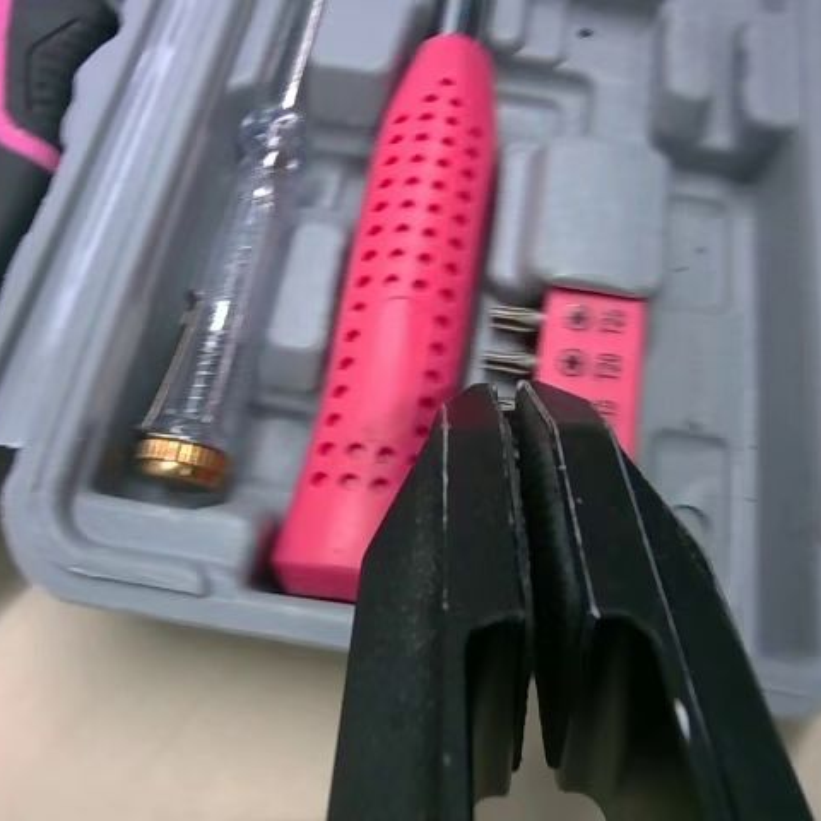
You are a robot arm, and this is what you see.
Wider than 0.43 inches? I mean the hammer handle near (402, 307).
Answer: Yes.
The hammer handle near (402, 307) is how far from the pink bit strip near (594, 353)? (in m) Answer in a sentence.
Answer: The distance separating the pink bit strip near (594, 353) and the hammer handle near (402, 307) is roughly 0.032 meters.
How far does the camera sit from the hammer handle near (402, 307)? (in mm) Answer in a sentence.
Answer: The hammer handle near (402, 307) appears at a camera distance of 108 millimeters.
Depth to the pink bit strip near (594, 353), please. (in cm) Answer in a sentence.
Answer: The distance between the lens and the pink bit strip near (594, 353) is 10.9 centimeters.
